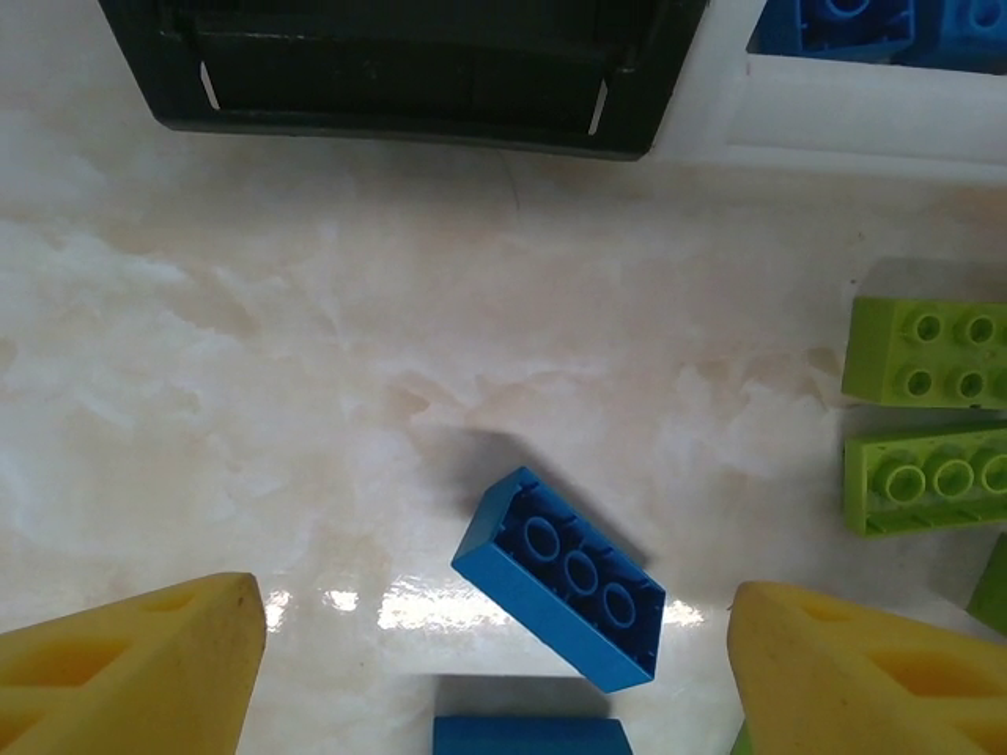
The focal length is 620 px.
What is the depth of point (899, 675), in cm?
7.1
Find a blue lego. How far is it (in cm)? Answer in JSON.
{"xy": [546, 567], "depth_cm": 18.0}
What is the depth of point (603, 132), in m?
0.148
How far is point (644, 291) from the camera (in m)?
0.190
